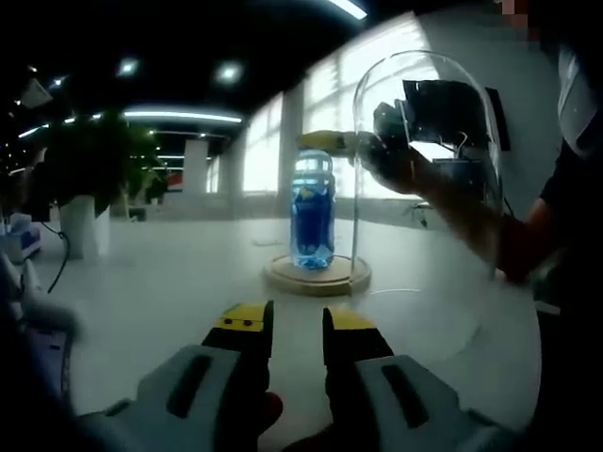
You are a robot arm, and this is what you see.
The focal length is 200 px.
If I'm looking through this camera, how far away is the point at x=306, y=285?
0.252 metres
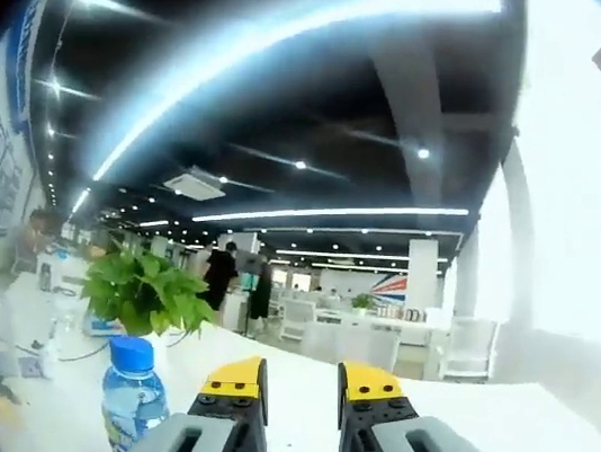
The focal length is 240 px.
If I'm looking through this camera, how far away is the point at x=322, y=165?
3.326 metres
